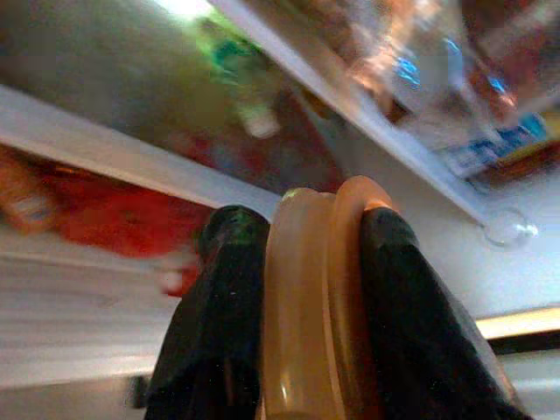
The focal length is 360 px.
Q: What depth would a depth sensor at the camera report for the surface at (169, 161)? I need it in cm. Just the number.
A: 27.9
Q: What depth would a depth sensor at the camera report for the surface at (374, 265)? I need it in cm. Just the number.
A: 7.3
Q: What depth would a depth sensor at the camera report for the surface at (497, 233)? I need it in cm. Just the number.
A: 44.1
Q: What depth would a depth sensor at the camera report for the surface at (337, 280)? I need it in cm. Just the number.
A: 7.2
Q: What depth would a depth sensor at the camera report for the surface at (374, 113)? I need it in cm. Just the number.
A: 21.5
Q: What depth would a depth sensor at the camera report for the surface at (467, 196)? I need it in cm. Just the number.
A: 39.2
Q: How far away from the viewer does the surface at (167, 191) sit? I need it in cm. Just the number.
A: 27.5
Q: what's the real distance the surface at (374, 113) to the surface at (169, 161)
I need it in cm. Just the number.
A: 16.0
